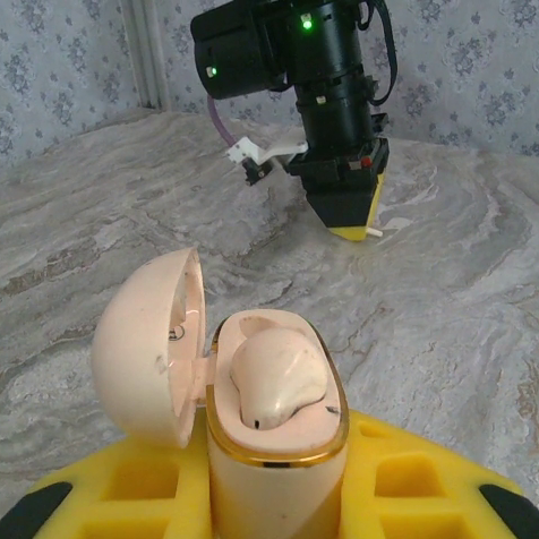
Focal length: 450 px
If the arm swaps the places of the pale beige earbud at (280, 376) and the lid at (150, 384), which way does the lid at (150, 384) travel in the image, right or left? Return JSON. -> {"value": "right"}
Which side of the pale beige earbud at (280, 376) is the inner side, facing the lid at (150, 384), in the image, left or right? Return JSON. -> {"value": "left"}
